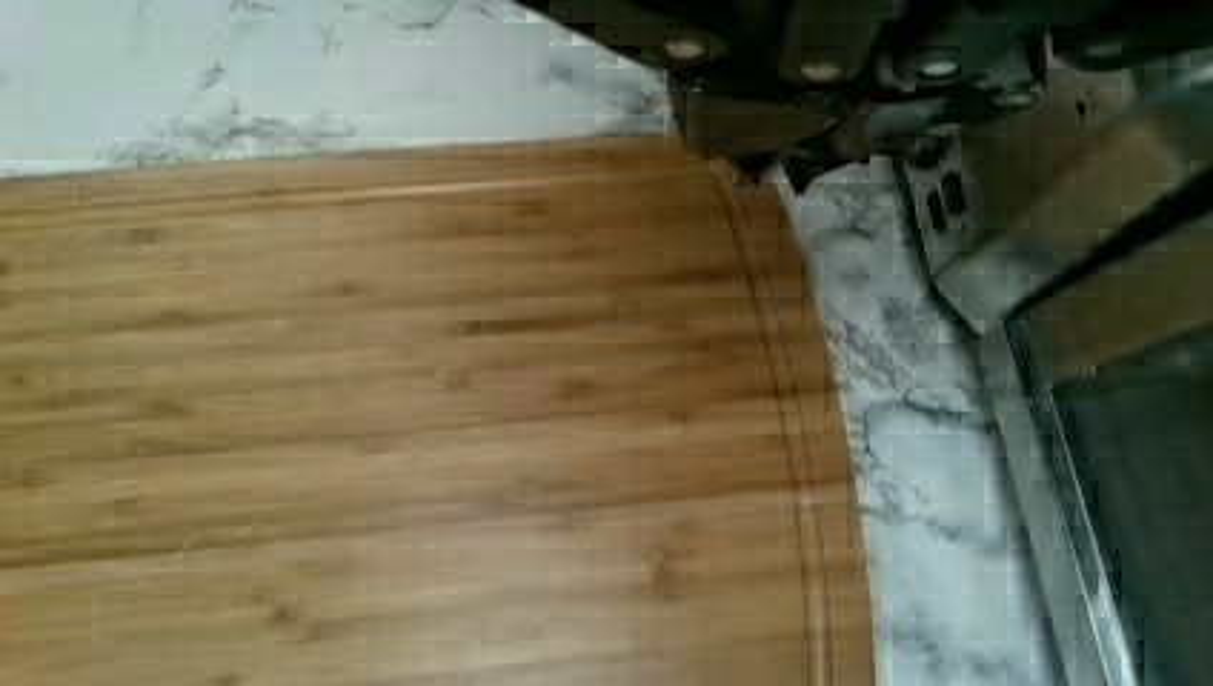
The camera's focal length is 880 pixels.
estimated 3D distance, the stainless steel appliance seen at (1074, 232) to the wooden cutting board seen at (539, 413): 20.2cm
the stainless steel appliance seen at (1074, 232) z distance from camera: 28.9cm
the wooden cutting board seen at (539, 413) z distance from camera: 35.3cm
